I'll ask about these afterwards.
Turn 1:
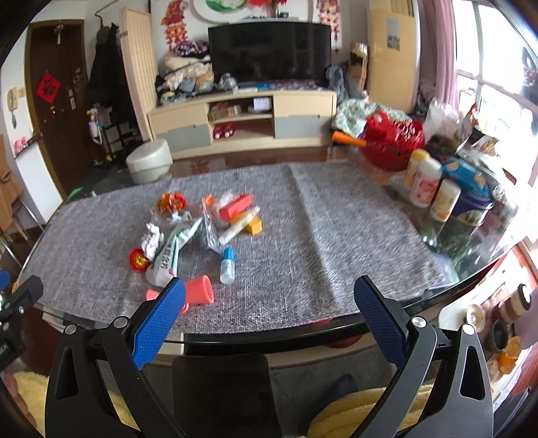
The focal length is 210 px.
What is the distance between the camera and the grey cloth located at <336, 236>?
336mm
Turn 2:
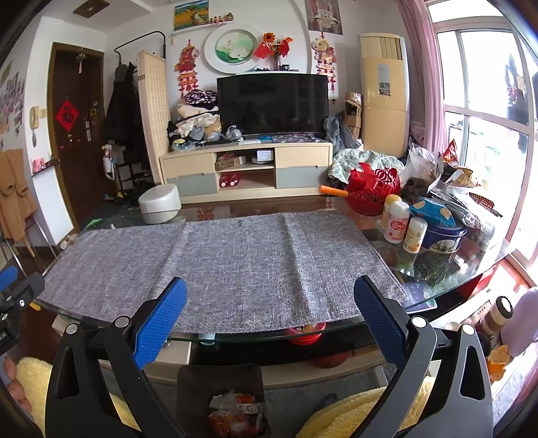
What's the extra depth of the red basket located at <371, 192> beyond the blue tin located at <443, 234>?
152mm
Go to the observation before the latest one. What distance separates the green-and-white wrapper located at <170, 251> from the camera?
273mm
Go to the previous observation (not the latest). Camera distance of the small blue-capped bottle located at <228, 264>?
281mm
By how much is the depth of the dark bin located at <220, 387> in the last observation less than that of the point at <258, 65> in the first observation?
1118mm
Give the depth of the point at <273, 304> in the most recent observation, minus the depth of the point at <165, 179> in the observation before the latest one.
-177mm
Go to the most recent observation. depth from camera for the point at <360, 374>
495mm
